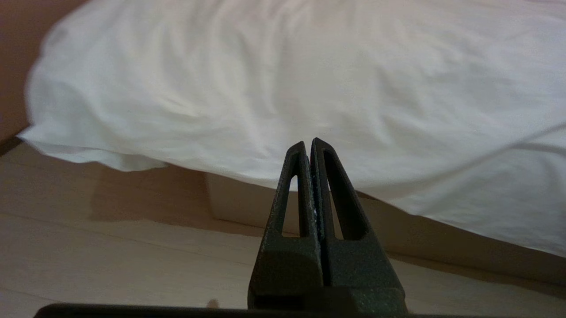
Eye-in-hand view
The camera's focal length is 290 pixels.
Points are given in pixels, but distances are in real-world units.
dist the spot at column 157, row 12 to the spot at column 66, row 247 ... 740 mm
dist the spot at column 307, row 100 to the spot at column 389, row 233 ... 532 mm
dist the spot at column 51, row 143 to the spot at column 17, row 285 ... 565 mm
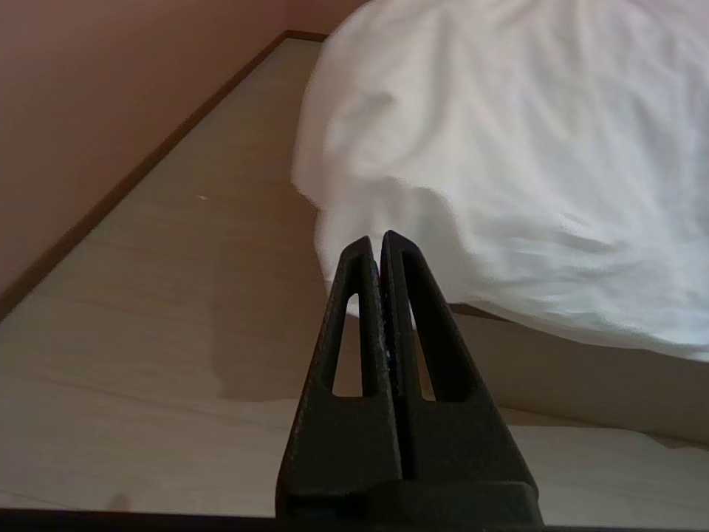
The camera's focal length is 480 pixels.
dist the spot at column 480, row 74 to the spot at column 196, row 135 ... 1386 mm
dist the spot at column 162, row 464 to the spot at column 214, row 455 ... 84 mm
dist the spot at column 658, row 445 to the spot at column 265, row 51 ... 2255 mm
